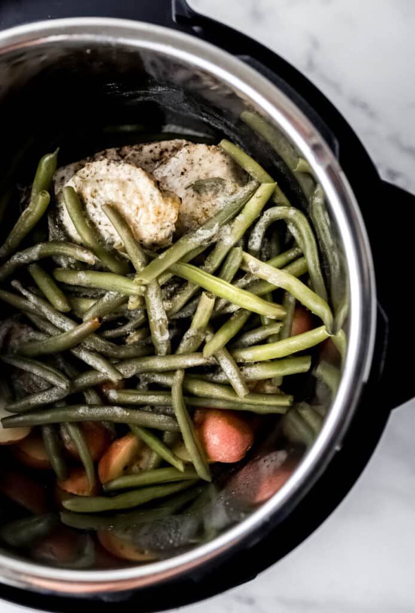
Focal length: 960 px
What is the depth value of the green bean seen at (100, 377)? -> Around 45.8cm.
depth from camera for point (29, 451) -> Around 47.0cm.
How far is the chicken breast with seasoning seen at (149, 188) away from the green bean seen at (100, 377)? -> Around 9.2cm.
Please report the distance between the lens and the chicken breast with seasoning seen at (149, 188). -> Around 45.5cm.
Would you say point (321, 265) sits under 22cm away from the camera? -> No.
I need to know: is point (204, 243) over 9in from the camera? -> Yes.
